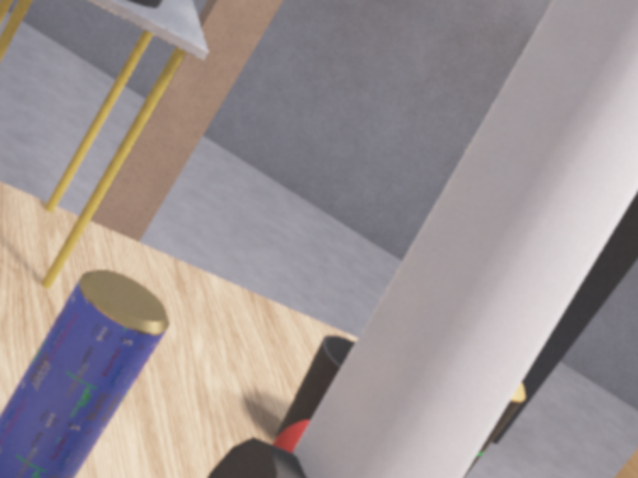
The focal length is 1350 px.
Distance to the surface at (173, 114) exceeds distance to the surface at (50, 275) by how much (cm)? Digits only.

110.8

Compare the surface at (223, 31) with the can at pixel (70, 392): which one is closer to the camera?

can at pixel (70, 392)

i need the depth for the surface at (150, 333)
Use cm. Digits only.

67.9

What's the z-distance of the surface at (90, 446) from the camera (cm)? Digits only.

70.8

How far is the surface at (50, 275) from the surface at (586, 260) (cm)? Digits only.

48.1

